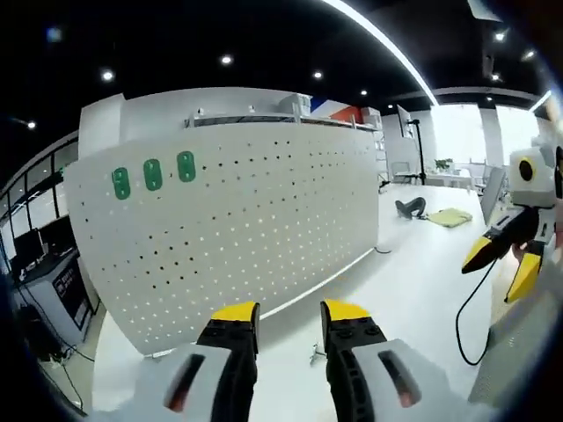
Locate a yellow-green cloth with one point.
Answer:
(450, 217)

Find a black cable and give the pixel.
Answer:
[456, 322]

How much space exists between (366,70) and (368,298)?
165.90 inches

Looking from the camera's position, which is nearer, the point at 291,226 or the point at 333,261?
the point at 291,226

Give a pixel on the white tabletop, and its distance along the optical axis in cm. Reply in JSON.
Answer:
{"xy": [413, 281], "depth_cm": 35.2}

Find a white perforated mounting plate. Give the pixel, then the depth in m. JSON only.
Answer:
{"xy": [264, 220], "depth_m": 0.317}

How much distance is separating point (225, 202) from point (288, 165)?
0.13 meters

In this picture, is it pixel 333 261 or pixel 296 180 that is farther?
pixel 333 261

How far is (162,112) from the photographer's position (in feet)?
6.25

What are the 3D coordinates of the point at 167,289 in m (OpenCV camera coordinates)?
(-0.188, 0.118, 0.233)

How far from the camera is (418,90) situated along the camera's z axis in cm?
311.8

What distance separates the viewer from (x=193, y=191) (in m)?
0.24

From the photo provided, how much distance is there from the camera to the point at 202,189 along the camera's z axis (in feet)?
0.82

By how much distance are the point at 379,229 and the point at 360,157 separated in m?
0.38

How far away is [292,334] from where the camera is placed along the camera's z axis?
29.2 cm

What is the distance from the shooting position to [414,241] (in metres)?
0.54

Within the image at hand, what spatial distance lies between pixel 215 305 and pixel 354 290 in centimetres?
30.0

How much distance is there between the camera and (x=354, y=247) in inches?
19.07

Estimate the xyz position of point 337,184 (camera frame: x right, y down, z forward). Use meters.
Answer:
(0.116, -0.070, 0.408)

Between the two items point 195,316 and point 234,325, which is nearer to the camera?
point 234,325

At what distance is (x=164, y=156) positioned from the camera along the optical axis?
211mm
